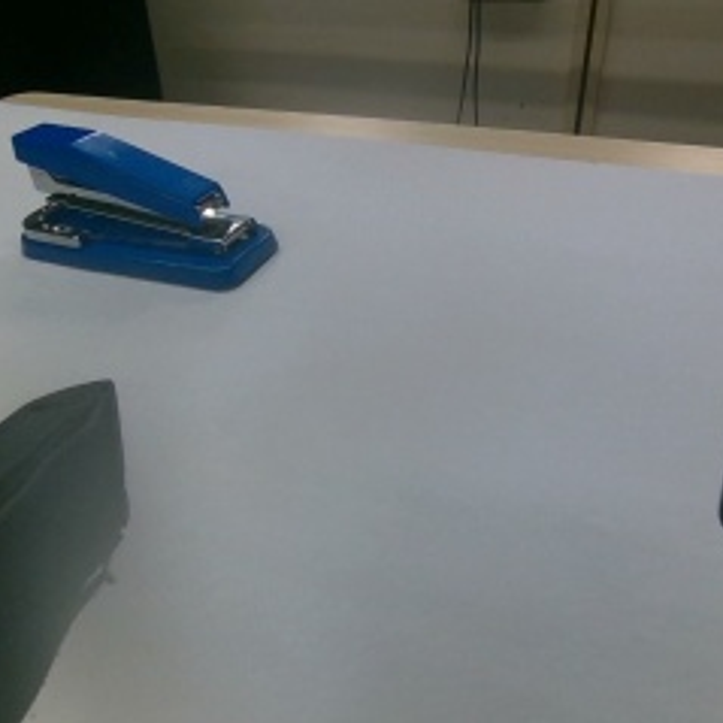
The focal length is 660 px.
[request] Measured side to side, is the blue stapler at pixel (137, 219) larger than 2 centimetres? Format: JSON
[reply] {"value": true}
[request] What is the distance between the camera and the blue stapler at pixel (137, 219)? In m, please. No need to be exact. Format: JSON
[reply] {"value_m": 0.31}
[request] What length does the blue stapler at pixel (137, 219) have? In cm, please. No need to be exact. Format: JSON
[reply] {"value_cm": 12}
